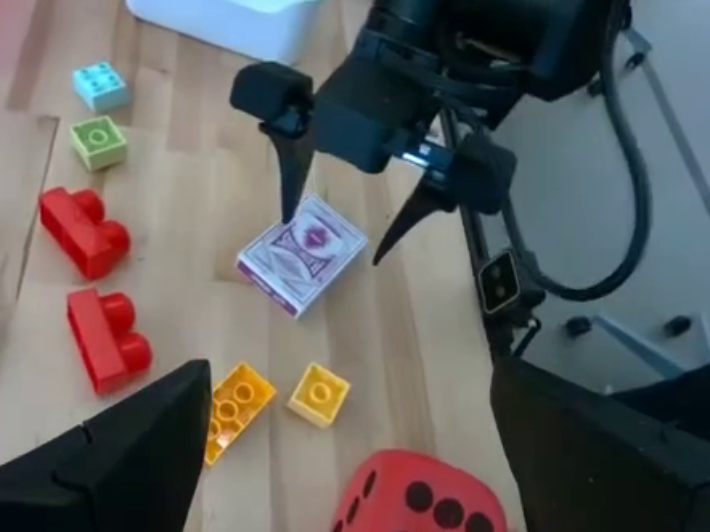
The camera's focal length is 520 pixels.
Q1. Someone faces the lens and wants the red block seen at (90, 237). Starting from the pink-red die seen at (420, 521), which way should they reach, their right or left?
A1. right

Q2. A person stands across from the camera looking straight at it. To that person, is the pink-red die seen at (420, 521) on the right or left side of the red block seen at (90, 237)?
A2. left

